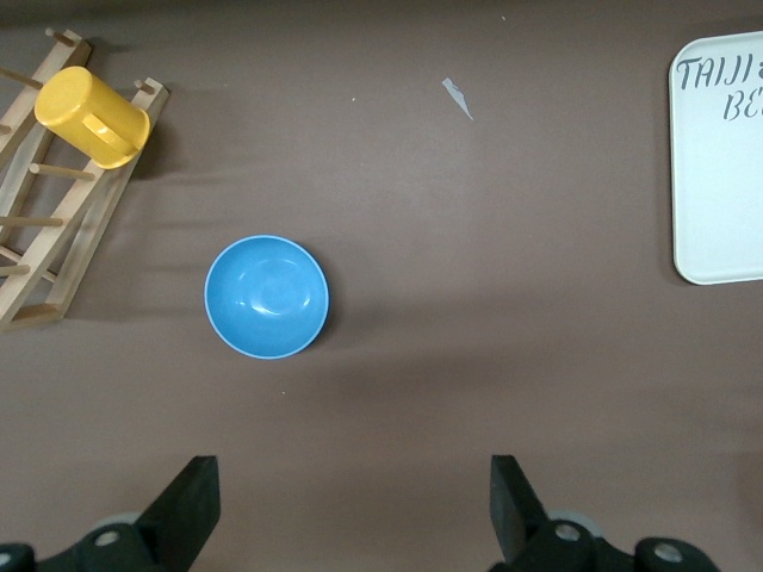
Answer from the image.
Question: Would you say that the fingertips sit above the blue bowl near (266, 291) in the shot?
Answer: No

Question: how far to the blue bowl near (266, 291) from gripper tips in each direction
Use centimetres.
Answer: Left 12.7 cm; up 3.0 cm; forward 36.8 cm

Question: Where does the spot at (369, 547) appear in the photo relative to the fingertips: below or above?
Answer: Below

